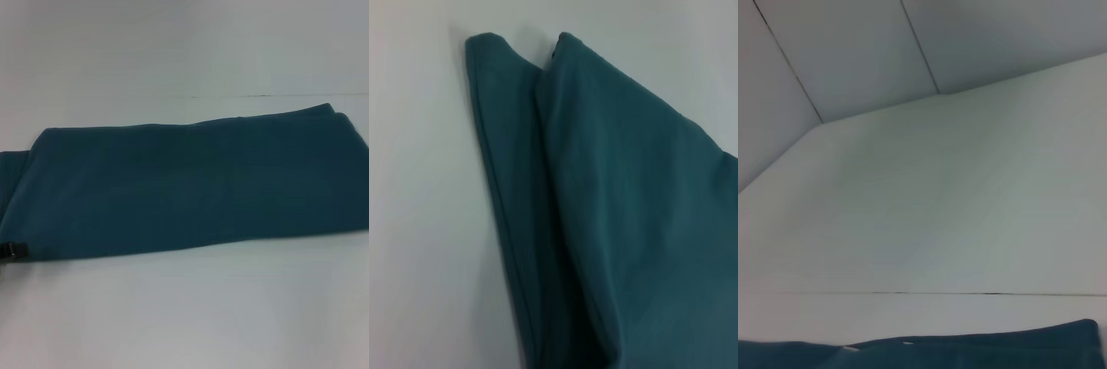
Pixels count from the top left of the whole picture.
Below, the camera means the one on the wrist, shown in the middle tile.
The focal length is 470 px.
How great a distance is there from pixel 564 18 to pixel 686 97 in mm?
193

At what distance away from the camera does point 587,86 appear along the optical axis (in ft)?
1.13

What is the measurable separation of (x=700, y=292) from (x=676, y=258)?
0.095ft

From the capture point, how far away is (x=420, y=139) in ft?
0.72

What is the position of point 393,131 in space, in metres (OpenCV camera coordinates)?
(-0.073, -0.024, 0.211)

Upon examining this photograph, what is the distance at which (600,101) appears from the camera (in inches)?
13.95

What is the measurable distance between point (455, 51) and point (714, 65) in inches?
19.41

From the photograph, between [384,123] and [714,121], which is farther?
[714,121]

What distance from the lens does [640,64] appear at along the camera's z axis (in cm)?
46.4

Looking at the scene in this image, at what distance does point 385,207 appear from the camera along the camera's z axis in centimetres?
19.5

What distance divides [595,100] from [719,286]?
6.53 inches

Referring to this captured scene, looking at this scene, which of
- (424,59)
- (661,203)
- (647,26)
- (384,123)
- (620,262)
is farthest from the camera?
(647,26)

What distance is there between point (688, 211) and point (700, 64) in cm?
30.5

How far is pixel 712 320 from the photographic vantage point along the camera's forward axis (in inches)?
12.98

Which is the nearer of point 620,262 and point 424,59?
point 424,59

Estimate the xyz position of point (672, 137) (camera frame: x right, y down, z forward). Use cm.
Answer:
(10.4, -4.0, 41.6)

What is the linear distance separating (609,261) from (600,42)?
0.22 metres

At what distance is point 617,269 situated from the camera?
0.28m

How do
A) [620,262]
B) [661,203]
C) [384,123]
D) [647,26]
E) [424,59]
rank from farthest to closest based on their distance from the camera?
[647,26]
[661,203]
[620,262]
[424,59]
[384,123]

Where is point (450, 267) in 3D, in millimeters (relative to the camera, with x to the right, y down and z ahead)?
(-46, 37, 209)

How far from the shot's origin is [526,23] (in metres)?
0.34

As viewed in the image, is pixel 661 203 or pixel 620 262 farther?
pixel 661 203

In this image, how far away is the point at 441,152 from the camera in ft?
0.74
